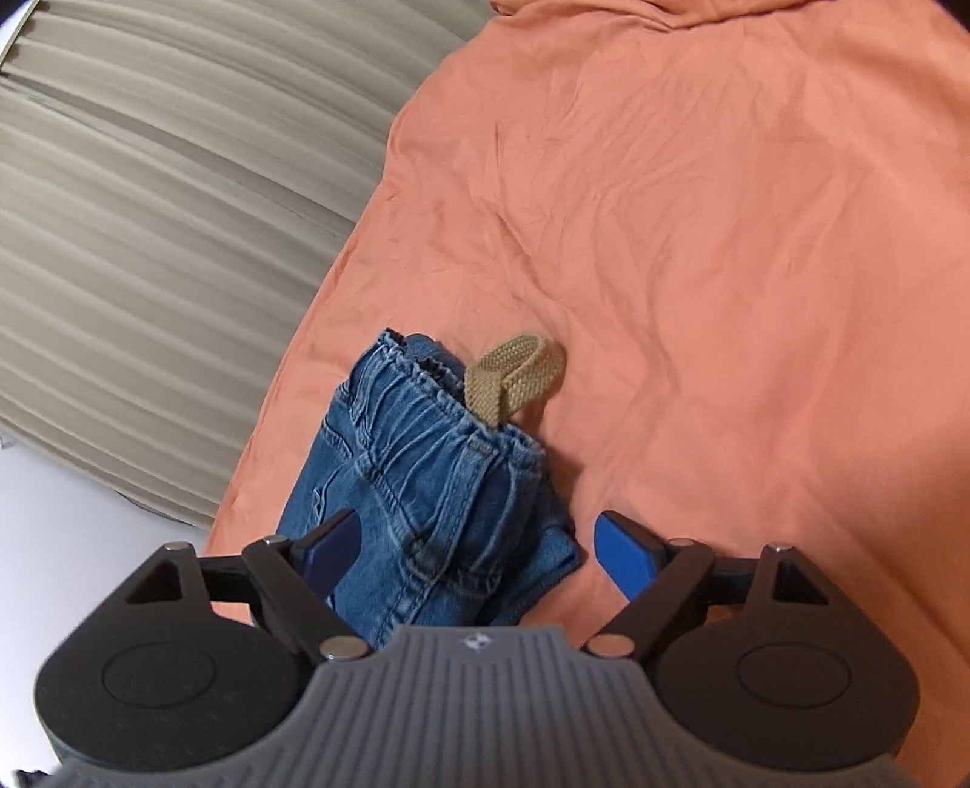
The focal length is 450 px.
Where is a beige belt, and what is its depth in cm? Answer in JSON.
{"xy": [516, 376], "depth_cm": 18.7}
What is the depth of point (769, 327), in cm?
12.7
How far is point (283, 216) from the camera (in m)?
1.258
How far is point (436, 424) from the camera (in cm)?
17.9
